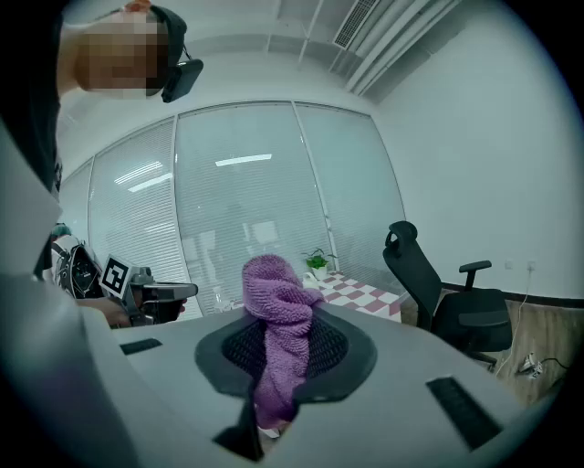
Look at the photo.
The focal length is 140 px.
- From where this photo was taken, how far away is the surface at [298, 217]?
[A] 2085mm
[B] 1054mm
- B
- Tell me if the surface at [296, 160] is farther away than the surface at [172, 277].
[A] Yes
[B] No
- A
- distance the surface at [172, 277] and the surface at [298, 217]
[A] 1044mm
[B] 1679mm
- A
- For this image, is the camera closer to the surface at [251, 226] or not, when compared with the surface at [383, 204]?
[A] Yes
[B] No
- A
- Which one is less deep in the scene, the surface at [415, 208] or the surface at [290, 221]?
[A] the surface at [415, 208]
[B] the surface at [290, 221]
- B
